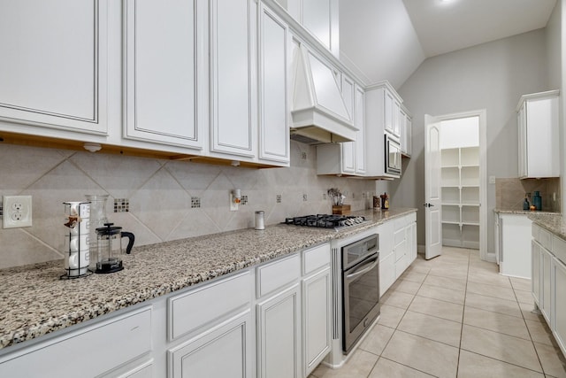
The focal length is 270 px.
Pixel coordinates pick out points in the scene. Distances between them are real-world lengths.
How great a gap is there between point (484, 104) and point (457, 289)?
3160mm

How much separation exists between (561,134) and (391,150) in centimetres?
192

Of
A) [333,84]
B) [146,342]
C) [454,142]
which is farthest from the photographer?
[454,142]

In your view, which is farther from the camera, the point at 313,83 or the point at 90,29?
the point at 313,83

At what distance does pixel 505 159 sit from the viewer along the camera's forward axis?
425cm

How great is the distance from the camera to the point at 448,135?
533cm

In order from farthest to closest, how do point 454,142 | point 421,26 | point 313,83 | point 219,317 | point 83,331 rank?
point 454,142
point 421,26
point 313,83
point 219,317
point 83,331

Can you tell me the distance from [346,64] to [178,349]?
357 cm

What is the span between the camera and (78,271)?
0.91 m

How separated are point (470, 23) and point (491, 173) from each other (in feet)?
7.50

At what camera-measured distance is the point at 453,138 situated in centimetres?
528

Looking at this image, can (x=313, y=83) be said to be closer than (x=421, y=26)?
Yes

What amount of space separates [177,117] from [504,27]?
5.14m

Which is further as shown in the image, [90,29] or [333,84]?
[333,84]

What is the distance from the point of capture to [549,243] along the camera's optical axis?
6.24 ft

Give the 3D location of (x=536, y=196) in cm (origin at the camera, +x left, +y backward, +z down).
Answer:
(-351, -374, 11)

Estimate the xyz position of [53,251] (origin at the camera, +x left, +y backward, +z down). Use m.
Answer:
(0.94, -1.11, 0.26)

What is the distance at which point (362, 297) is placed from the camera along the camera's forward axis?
2.05 meters

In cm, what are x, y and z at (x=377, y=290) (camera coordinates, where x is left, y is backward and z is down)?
(-81, -233, 88)

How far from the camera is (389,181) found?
5.19 m

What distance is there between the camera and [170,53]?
1195 millimetres

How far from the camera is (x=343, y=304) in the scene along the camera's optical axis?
1.83m

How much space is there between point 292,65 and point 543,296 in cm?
262
